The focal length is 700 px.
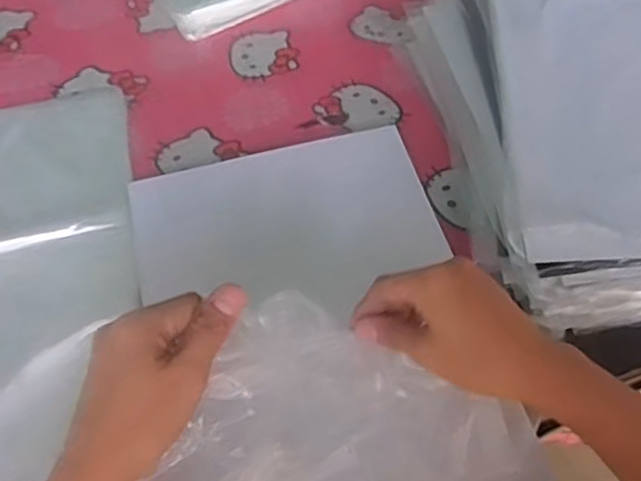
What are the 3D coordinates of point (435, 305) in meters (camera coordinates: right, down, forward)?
(0.069, 0.038, 0.404)

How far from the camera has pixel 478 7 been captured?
715 millimetres

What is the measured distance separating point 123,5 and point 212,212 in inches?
14.60

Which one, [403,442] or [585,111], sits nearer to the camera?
[403,442]

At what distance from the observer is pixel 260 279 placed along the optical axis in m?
0.616

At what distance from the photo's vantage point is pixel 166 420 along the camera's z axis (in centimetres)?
39.1

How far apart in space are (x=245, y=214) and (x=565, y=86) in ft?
1.040

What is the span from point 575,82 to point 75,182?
18.82 inches

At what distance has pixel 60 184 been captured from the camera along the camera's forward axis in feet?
2.307

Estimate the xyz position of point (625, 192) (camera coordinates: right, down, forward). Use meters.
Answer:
(0.254, -0.040, 0.550)

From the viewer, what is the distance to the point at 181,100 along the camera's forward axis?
76.1 cm

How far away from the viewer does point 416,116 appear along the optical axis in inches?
28.04

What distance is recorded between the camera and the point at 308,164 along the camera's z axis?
26.39 inches

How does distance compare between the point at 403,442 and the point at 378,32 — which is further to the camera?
the point at 378,32

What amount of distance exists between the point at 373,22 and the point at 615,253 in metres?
0.442

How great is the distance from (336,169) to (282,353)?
0.266 m

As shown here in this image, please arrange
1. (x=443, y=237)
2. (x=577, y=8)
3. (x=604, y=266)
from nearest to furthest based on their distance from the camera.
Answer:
(x=604, y=266), (x=443, y=237), (x=577, y=8)

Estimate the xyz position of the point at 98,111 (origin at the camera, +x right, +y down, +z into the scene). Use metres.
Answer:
(-0.216, -0.129, 0.757)

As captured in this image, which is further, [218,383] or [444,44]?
[444,44]

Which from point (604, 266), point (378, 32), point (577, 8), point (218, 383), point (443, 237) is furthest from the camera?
point (378, 32)

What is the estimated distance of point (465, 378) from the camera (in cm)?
39.6

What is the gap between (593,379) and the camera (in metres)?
0.380

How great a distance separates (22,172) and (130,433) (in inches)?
16.14
